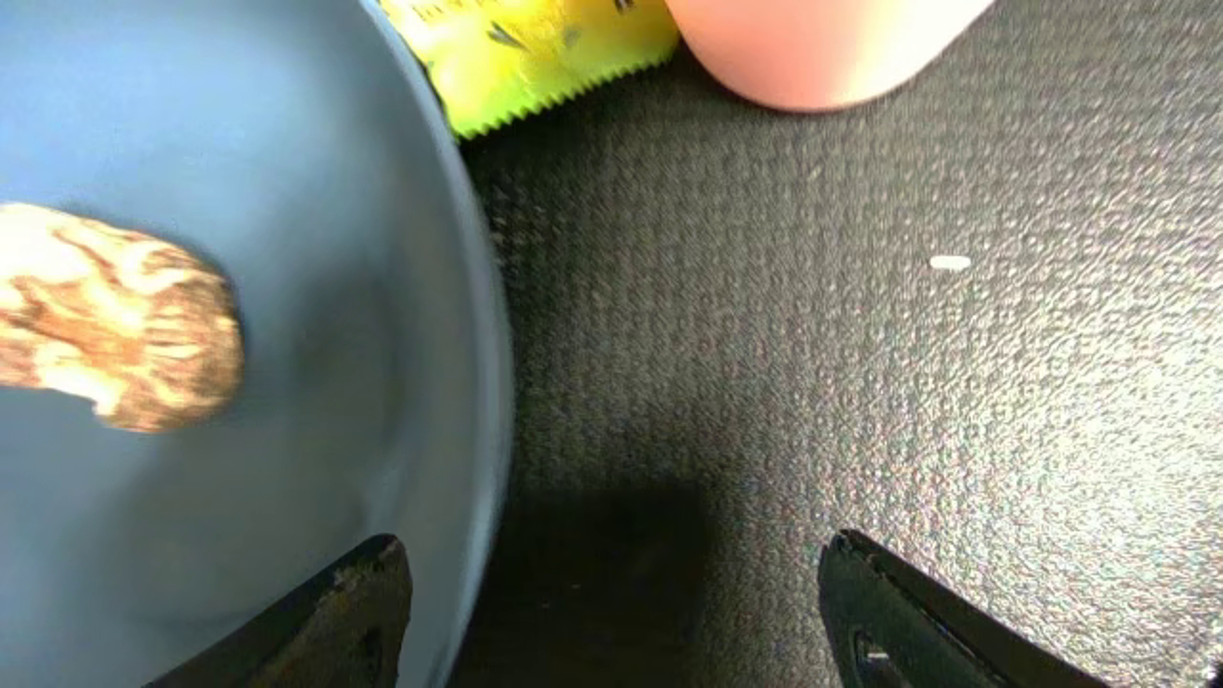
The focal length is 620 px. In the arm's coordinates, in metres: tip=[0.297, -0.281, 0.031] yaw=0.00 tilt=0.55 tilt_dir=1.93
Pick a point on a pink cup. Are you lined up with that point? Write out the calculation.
Pink cup: at (805, 54)
Spot straight below the gripper: (647, 514)
Offset right in the picture ≈ 0.030 m
Offset up in the picture ≈ 0.079 m
Picture right, in the arm's axes = (cos(yaw), sin(yaw)) = (cos(0.00), sin(0.00)) = (1.000, 0.000)
Picture up, in the arm's axes = (-sin(yaw), cos(yaw)) = (0.000, 1.000)
Move = offset right × picture right + offset up × picture up = 0.030 × (1.000, 0.000) + 0.079 × (0.000, 1.000) = (0.030, 0.079) m
Target = tip + move = (0.297, -0.281) + (0.030, 0.079) = (0.327, -0.202) m
Distance to move = √(0.030² + 0.079²) = 0.085 m
Lined up (within 0.02 m)? 0.085 ≥ 0.02, so no
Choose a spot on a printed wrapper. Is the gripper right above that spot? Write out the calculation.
Printed wrapper: at (516, 54)
Spot straight below the gripper: (647, 514)
Offset right in the picture ≈ -0.018 m
Offset up in the picture ≈ 0.084 m
Picture right, in the arm's axes = (cos(yaw), sin(yaw)) = (cos(0.00), sin(0.00)) = (1.000, 0.000)
Picture up, in the arm's axes = (-sin(yaw), cos(yaw)) = (0.000, 1.000)
Move = offset right × picture right + offset up × picture up = -0.018 × (1.000, 0.000) + 0.084 × (0.000, 1.000) = (-0.018, 0.084) m
Target = tip + move = (0.297, -0.281) + (-0.018, 0.084) = (0.279, -0.197) m
Distance to move = √((-0.018)² + 0.084²) = 0.086 m
Lined up (within 0.02 m)? 0.086 ≥ 0.02, so no
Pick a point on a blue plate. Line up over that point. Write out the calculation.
Blue plate: at (222, 123)
Spot straight below the gripper: (647, 514)
Offset right in the picture ≈ -0.095 m
Offset up in the picture ≈ 0.084 m
Picture right, in the arm's axes = (cos(yaw), sin(yaw)) = (cos(0.00), sin(0.00)) = (1.000, 0.000)
Picture up, in the arm's axes = (-sin(yaw), cos(yaw)) = (0.000, 1.000)
Move = offset right × picture right + offset up × picture up = -0.095 × (1.000, 0.000) + 0.084 × (0.000, 1.000) = (-0.095, 0.084) m
Target = tip + move = (0.297, -0.281) + (-0.095, 0.084) = (0.202, -0.197) m
Distance to move = √((-0.095)² + 0.084²) = 0.127 m
Lined up already (within 0.02 m)? 0.127 ≥ 0.02, so no
